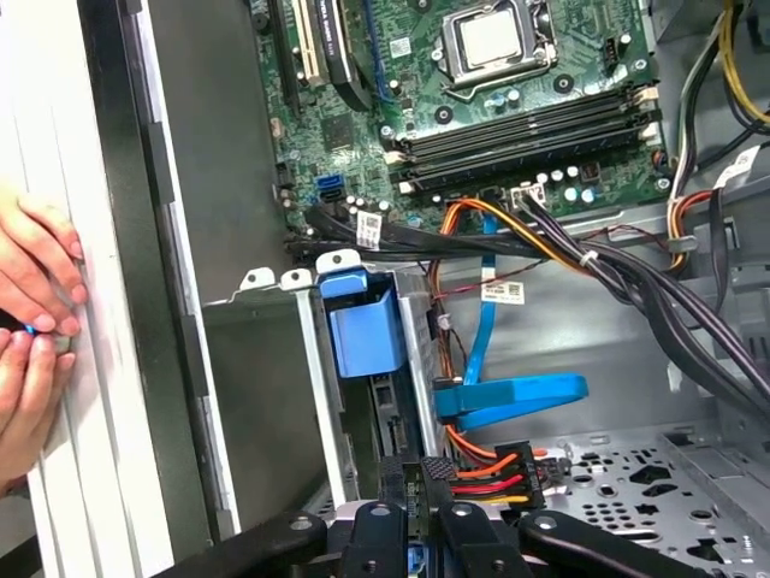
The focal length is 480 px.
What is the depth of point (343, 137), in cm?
32.4
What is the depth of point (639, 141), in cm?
28.2
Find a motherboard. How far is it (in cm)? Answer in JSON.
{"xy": [410, 107], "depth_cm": 31.3}
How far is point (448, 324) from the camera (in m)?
0.253
